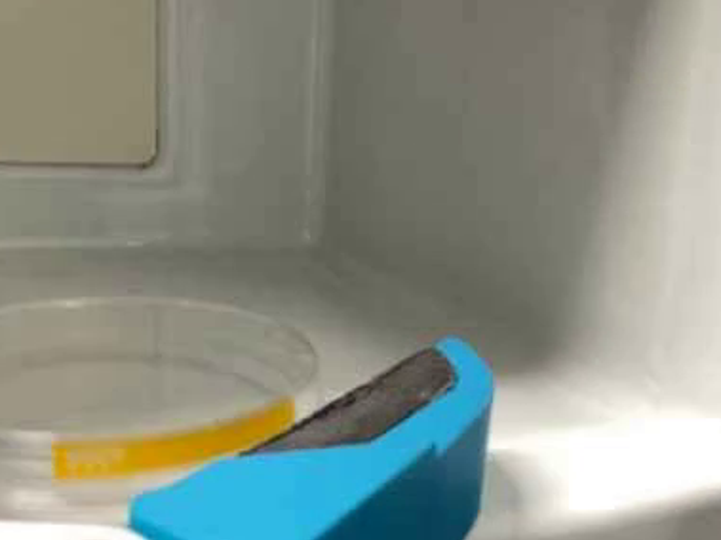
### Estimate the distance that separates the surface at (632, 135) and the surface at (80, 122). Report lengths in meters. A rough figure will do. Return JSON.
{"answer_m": 0.25}

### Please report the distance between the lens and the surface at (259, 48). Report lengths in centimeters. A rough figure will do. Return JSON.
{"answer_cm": 40}

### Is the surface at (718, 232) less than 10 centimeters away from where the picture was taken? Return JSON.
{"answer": false}

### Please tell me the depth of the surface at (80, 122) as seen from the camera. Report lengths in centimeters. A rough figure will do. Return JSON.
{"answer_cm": 38}

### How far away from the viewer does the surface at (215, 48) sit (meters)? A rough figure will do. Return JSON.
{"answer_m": 0.39}

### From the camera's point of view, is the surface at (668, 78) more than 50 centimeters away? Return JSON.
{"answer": false}

